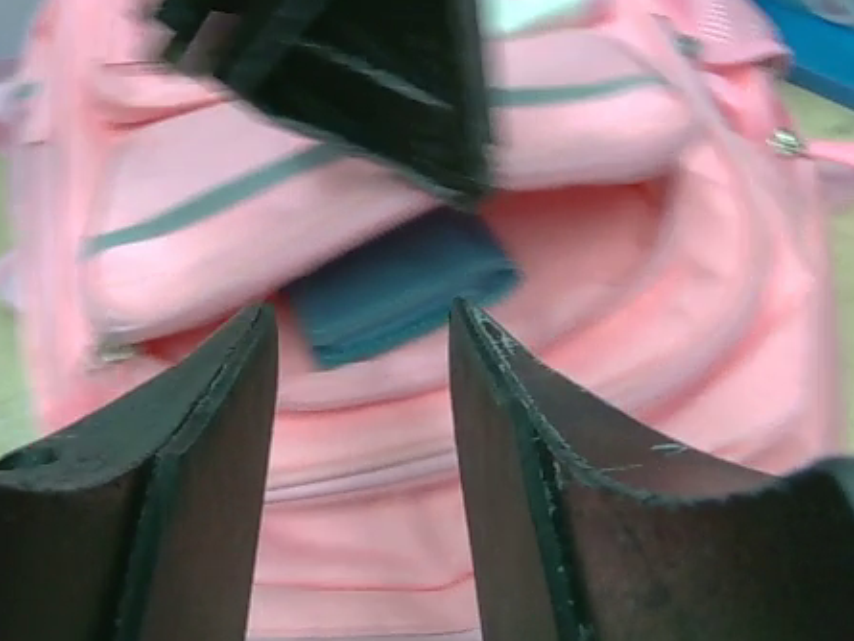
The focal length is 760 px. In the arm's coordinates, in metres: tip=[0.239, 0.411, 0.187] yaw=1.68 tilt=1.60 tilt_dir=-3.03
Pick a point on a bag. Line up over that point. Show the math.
Bag: pixel (371, 524)
Going straight down, the gripper lands at: (435, 523)
Offset right in the picture ≈ -0.020 m
Offset up in the picture ≈ 0.000 m
Picture right, in the arm's axes = (cos(yaw), sin(yaw)) = (cos(1.68), sin(1.68)) = (-0.109, 0.994)
Picture up, in the arm's axes = (-sin(yaw), cos(yaw)) = (-0.994, -0.109)
Move = offset right · picture right + offset up · picture up = -0.020 · (-0.109, 0.994) + 0.000 · (-0.994, -0.109) = (0.002, -0.020) m
New position = tip + move = (0.239, 0.411) + (0.002, -0.020) = (0.241, 0.391) m
Distance to move = √(0.002² + (-0.020)²) = 0.02010 m
Lined up before the move (within 0.02 m)? 0.02010 ≥ 0.02, so no
